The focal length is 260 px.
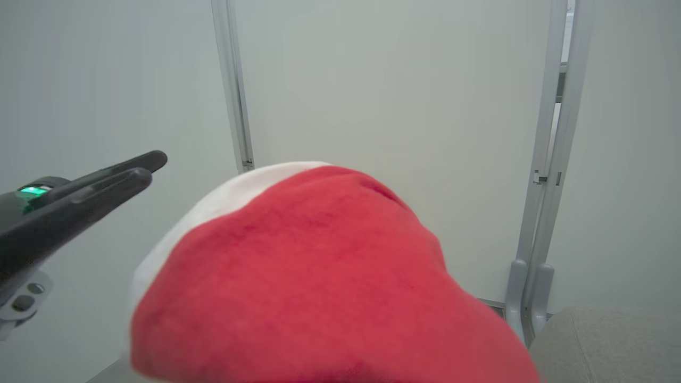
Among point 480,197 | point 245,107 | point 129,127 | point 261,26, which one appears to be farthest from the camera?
point 245,107

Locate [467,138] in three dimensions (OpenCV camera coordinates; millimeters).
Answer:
(352, -146, 715)

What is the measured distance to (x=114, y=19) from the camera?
56.5 centimetres

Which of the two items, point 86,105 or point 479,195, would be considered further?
point 479,195

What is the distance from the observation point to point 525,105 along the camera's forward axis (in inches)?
25.21

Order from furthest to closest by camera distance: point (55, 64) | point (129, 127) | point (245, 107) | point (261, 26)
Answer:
point (245, 107) > point (261, 26) > point (129, 127) > point (55, 64)

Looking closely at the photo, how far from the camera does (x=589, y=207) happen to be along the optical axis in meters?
0.63

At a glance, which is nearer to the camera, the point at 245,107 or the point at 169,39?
the point at 169,39

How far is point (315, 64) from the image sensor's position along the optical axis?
2.740ft

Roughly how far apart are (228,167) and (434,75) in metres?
0.72

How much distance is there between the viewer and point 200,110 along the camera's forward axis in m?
0.79

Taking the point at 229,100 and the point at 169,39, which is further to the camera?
the point at 229,100

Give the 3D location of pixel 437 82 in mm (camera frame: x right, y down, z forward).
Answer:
(267, -299, 709)

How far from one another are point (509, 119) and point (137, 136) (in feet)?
3.11

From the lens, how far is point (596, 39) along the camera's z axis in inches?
21.59

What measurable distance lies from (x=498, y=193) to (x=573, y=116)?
248mm

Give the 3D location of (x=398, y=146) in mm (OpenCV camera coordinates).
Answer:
(179, -136, 799)

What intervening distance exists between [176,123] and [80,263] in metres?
0.41

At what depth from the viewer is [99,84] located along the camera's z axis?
556 millimetres

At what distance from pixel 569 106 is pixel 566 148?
0.10m

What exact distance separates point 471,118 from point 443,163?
0.459ft

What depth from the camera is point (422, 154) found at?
0.78 meters

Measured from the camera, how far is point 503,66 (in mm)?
638
